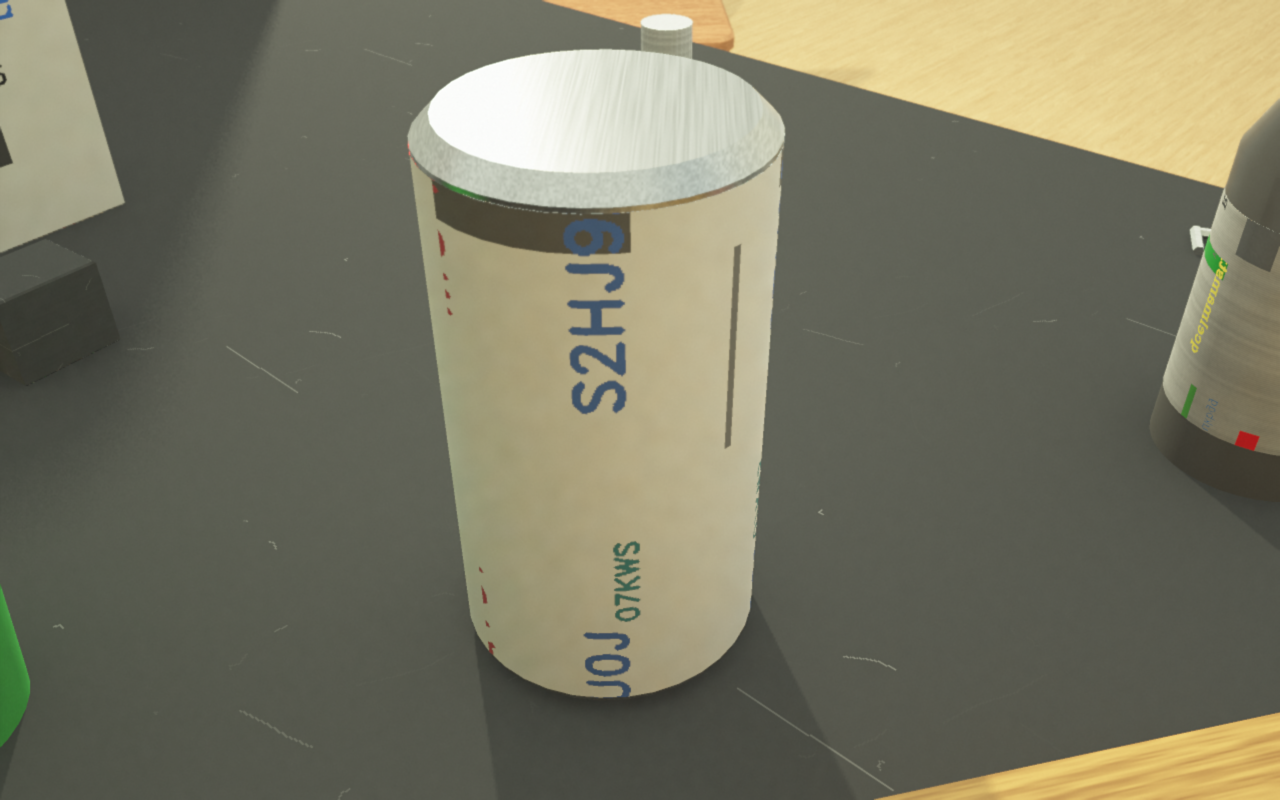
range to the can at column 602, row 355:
19 cm
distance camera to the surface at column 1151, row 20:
344 cm
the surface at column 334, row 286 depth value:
39 cm
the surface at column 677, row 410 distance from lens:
20 cm
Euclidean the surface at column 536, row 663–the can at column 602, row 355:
8 cm
